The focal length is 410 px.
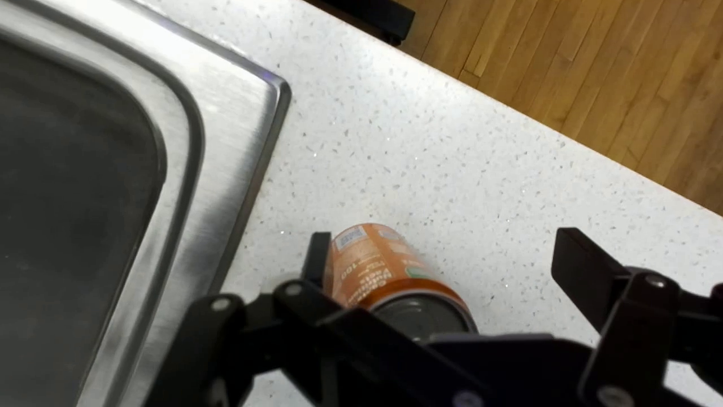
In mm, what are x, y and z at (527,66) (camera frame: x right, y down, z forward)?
(443, -376, 1129)

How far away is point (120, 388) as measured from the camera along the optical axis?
26.3cm

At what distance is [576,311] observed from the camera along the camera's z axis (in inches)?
12.86

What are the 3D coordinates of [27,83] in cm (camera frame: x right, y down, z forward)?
(-19.3, -6.9, 23.8)

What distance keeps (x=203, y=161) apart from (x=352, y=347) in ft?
0.630

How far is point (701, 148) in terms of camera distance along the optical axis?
50.40 inches

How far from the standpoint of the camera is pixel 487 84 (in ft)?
3.668

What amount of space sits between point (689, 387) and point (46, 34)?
537 mm

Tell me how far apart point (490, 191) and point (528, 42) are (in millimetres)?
994

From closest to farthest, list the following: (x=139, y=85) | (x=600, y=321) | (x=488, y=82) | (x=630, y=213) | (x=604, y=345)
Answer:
(x=604, y=345) → (x=600, y=321) → (x=139, y=85) → (x=630, y=213) → (x=488, y=82)

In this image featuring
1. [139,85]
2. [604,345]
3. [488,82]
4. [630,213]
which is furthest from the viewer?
[488,82]

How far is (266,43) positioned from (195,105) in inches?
2.16

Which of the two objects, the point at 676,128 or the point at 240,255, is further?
the point at 676,128

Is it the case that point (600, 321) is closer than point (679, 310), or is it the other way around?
point (679, 310)

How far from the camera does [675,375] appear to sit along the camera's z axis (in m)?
0.356

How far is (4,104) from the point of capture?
240 mm

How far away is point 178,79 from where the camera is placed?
0.232m

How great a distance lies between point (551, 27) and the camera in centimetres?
112.0

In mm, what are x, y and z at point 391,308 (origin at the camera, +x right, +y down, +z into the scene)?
(10, 42, 166)

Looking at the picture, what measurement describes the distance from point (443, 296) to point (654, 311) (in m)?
0.083

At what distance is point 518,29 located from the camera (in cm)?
110.5

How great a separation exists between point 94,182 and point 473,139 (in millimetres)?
240

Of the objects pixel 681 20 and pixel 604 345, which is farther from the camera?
pixel 681 20
